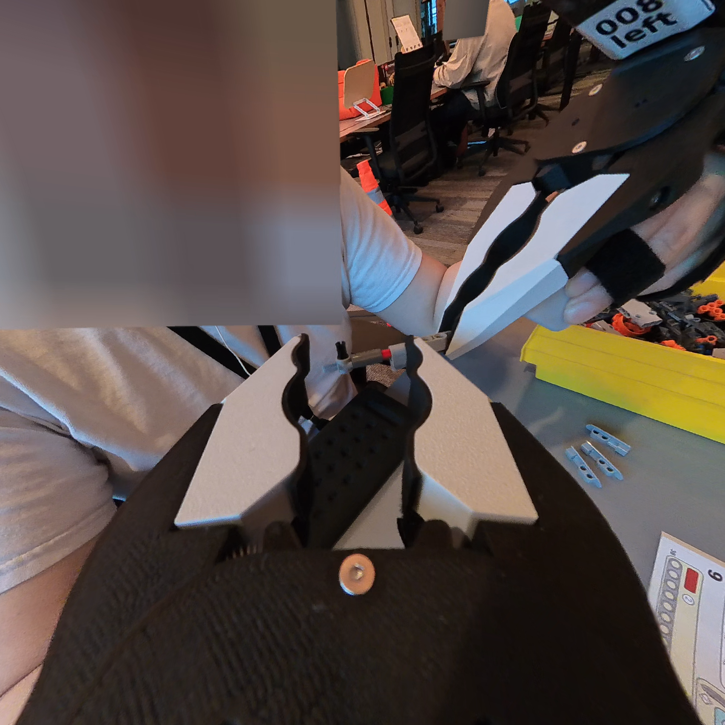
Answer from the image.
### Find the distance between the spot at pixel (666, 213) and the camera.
The camera is 5.1 inches from the spot at pixel (666, 213).

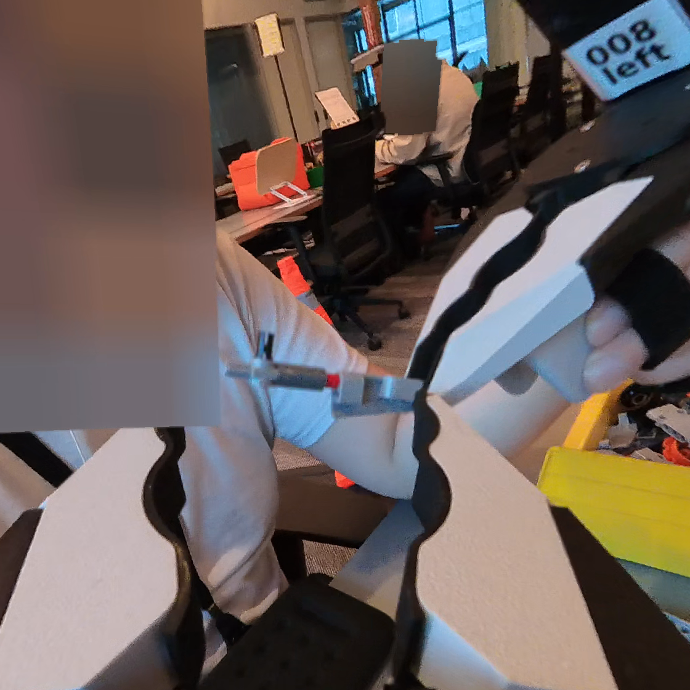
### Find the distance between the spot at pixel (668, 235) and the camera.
The camera is 7.1 inches from the spot at pixel (668, 235).

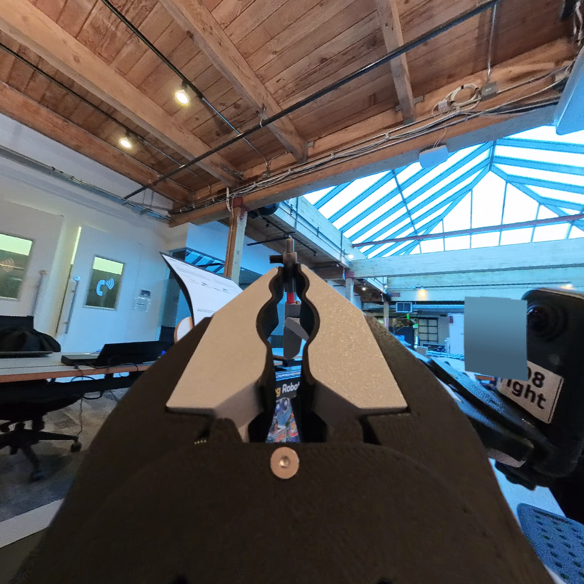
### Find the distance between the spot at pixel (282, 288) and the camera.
The camera is 5.1 inches from the spot at pixel (282, 288).

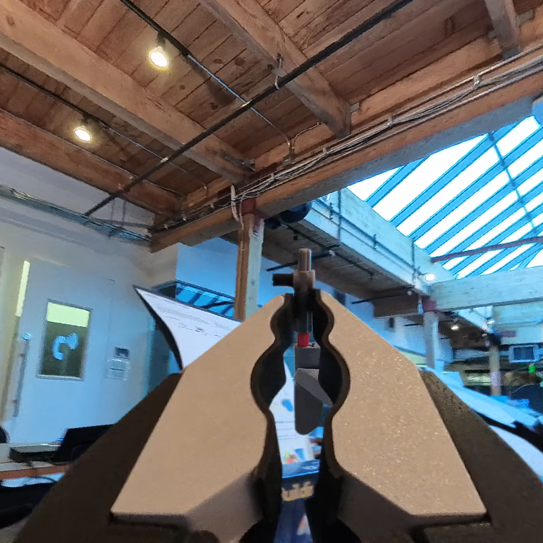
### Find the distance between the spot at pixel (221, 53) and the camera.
The camera is 122.0 inches from the spot at pixel (221, 53).

